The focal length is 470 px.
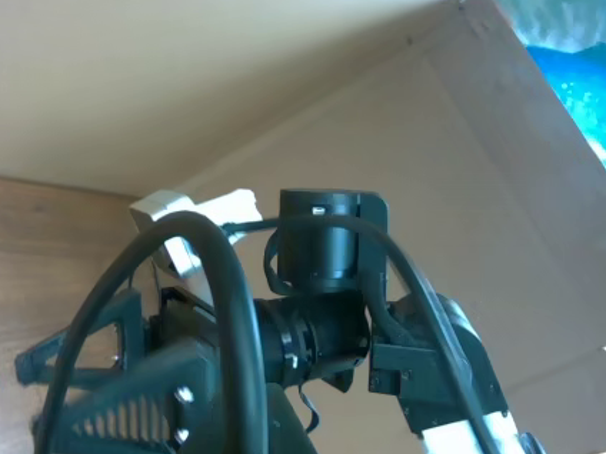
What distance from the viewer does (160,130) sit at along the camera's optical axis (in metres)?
0.755

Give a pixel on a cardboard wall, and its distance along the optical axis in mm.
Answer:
(482,196), 869 mm

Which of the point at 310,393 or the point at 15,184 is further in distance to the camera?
the point at 310,393

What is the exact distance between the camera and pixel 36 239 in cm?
64.2

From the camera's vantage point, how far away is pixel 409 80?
0.900 meters

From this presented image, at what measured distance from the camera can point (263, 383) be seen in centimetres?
7.3

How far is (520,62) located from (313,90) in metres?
0.361

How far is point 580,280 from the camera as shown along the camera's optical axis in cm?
82.9

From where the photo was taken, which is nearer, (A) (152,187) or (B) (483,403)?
(B) (483,403)

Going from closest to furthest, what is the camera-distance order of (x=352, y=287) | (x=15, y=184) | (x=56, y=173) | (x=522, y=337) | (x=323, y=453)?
(x=352, y=287)
(x=15, y=184)
(x=56, y=173)
(x=522, y=337)
(x=323, y=453)

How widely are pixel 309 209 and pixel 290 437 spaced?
0.215 m

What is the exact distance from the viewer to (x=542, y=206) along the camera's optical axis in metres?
0.843

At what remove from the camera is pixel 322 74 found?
34.68 inches

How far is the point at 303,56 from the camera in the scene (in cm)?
77.7

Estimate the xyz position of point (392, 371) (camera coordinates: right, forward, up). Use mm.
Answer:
(50, 270, -83)

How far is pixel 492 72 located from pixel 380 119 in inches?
8.00

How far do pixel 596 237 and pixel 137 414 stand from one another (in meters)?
0.840

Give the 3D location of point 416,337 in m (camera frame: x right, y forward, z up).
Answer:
(0.064, 0.271, -0.063)
